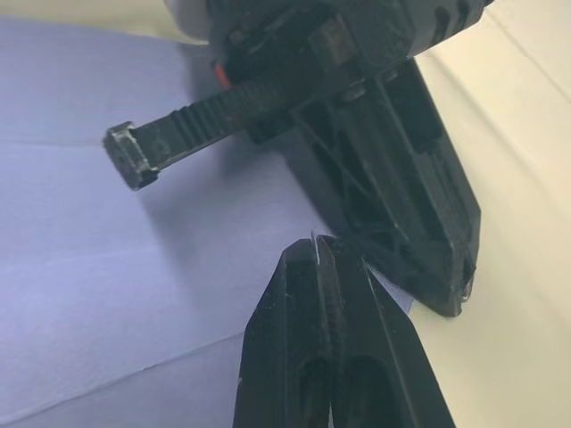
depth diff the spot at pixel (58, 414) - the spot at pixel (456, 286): -26 mm
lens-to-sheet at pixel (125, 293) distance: 92 mm
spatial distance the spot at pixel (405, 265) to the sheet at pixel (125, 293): 78 mm
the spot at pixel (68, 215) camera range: 97 mm
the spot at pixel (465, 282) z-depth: 106 mm
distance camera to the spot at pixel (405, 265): 102 mm
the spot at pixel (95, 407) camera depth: 80 mm
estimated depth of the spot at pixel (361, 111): 89 mm
